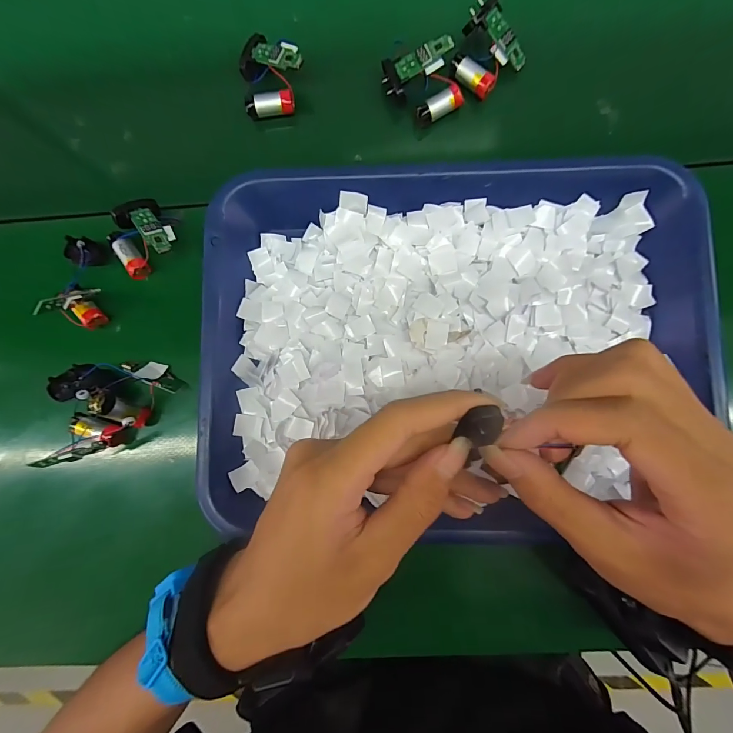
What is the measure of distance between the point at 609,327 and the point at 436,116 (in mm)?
205

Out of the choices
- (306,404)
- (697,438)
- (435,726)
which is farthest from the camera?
(435,726)

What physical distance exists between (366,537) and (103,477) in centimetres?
23.6

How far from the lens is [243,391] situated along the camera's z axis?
0.855ft

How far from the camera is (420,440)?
0.530ft

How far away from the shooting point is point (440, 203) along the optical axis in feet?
0.87

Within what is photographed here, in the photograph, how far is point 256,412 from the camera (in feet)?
0.85

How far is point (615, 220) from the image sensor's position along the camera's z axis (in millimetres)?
265

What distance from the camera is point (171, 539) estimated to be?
0.878 feet

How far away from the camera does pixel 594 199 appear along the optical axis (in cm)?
26.3

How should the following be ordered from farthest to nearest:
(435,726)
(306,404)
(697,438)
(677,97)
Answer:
(677,97), (435,726), (306,404), (697,438)

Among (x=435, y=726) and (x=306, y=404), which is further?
(x=435, y=726)

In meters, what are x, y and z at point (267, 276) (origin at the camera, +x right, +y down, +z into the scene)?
(-0.074, -0.067, 0.275)

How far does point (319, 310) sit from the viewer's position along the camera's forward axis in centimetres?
26.0

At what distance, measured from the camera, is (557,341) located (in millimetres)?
259

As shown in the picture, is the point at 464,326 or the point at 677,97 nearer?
the point at 464,326

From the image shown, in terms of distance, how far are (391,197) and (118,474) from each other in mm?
287

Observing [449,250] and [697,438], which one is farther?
[449,250]

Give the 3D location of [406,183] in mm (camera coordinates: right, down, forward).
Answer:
(27, -127, 253)

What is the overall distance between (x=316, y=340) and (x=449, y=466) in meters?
0.14

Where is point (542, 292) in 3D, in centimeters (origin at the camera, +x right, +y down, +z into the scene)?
(12.3, -5.2, 25.6)

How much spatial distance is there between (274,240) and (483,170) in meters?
0.16

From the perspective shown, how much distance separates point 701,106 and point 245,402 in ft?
2.25
